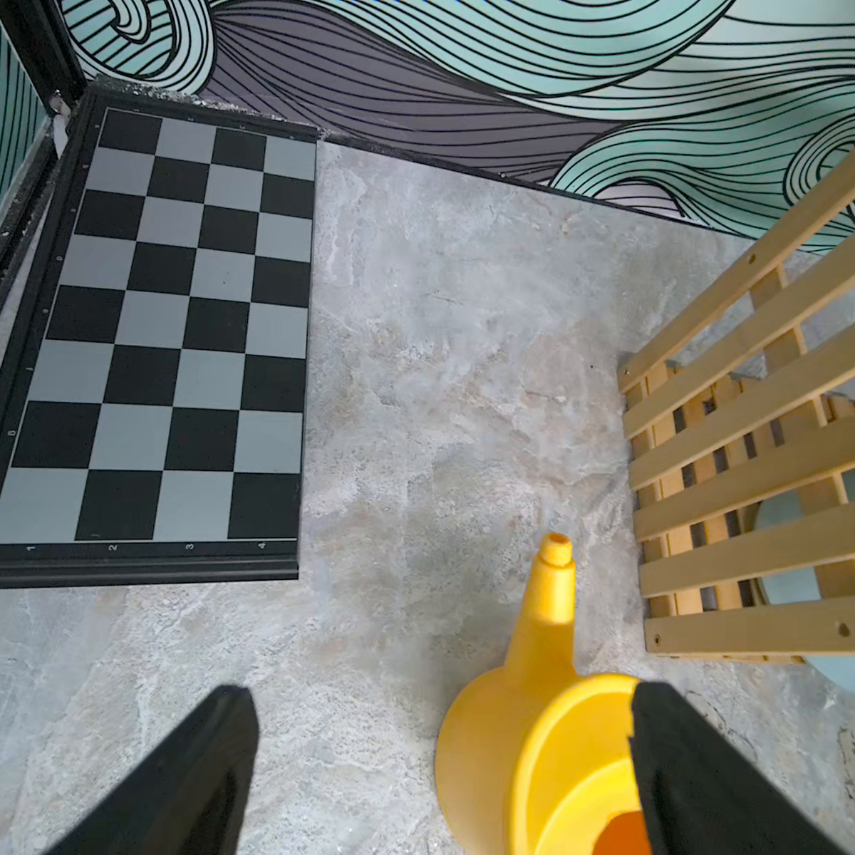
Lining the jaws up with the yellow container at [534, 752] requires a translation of 0.036 m to the right and 0.104 m down.
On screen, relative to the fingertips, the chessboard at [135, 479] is higher.
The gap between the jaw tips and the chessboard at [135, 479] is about 0.230 m.
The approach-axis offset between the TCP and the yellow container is 0.055 m.
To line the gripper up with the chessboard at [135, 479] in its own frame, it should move 0.163 m to the left and 0.047 m down.
